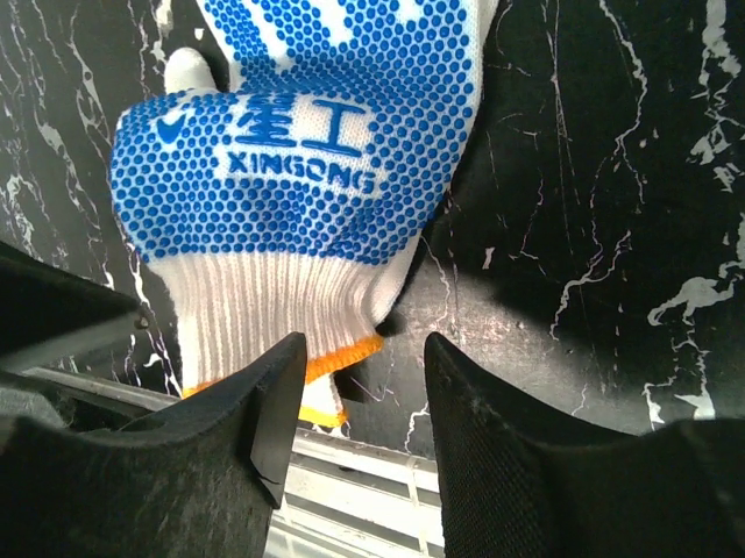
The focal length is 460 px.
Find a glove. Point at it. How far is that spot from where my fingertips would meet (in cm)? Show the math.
Where the fingertips would meet: at (365, 344), depth ≈ 14.9 cm
Glove: at (277, 198), depth ≈ 15.1 cm
Ahead = object depth − fingertip depth = 15.1 − 14.9 = 0.2 cm
Right of the fingertips ≈ -2.9 cm
Down from the fingertips ≈ -4.8 cm
Total distance = √(ahead² + right² + down²) = √(0.2² + (-2.9)² + (-4.8)²) = 5.6 cm
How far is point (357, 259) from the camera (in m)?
0.161
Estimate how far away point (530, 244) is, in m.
0.153
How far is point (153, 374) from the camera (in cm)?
30.5
